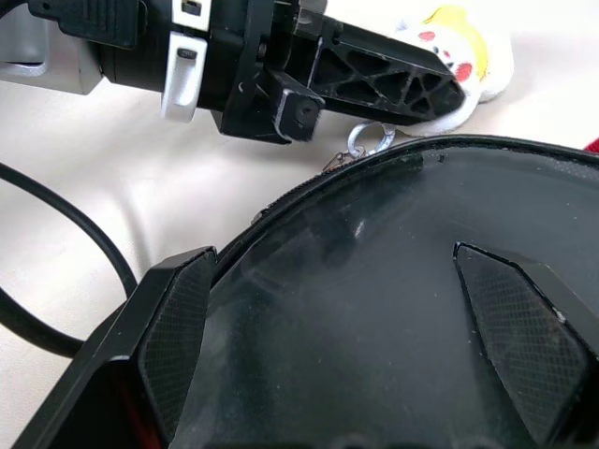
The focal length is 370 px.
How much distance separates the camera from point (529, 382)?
0.229ft

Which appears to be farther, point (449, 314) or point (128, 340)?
point (449, 314)

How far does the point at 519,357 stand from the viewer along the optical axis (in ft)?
0.24

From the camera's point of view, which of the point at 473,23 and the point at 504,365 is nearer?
the point at 504,365

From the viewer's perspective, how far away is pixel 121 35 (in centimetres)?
9.6

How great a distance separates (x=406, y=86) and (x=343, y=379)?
0.354ft

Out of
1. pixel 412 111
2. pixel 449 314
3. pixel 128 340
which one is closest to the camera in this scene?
pixel 128 340

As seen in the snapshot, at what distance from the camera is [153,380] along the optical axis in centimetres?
6.3

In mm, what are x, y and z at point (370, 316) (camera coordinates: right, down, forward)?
(22, 27, 107)

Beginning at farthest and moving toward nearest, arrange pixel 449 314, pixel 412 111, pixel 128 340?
pixel 412 111, pixel 449 314, pixel 128 340

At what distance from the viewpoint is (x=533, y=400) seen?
0.223ft

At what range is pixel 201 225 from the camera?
0.18 m

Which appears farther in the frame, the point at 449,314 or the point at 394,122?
the point at 394,122

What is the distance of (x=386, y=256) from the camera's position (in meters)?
0.12

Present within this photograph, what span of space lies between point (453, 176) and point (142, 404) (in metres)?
0.12

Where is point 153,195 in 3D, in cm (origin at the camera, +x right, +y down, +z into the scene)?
(-7.8, -1.5, 20.2)

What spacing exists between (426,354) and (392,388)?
0.01 metres

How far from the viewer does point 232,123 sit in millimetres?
130

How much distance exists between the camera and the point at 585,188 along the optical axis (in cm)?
11.8

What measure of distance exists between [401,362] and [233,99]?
9.7 cm

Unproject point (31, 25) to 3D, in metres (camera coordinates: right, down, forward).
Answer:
(-0.069, -0.052, 0.096)

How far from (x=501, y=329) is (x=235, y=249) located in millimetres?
80

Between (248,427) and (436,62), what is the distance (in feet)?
0.47
